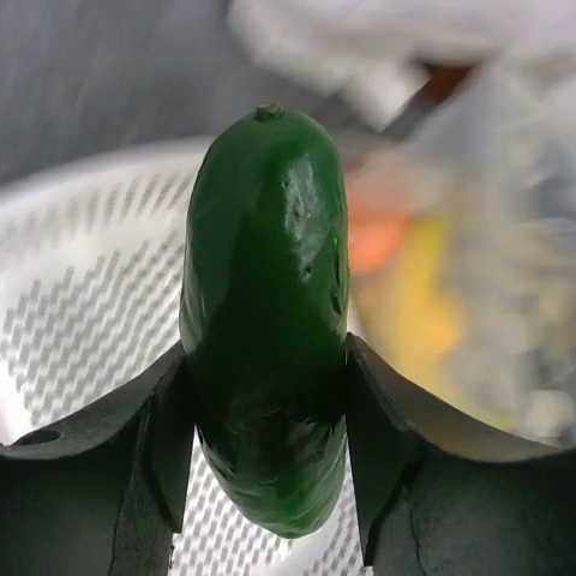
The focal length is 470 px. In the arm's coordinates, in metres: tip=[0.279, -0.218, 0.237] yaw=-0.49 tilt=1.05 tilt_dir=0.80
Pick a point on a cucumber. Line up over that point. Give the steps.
Cucumber: at (265, 281)
Where the gripper would land: (271, 348)
Error right in the image ≈ -0.021 m
Error up in the image ≈ 0.015 m
Image right, in the arm's axes = (cos(yaw), sin(yaw)) = (cos(-0.49), sin(-0.49)) = (0.882, -0.471)
Image up, in the arm's axes = (-sin(yaw), cos(yaw)) = (0.471, 0.882)
Move = error right · image right + error up · image up = -0.021 · (0.882, -0.471) + 0.015 · (0.471, 0.882) = (-0.011, 0.023) m
Goal = tip + move = (0.279, -0.218) + (-0.011, 0.023) = (0.268, -0.195) m
Length of the move = √((-0.011)² + 0.023²) = 0.025 m
Lined up to begin with (within 0.02 m)? 0.025 ≥ 0.02, so no
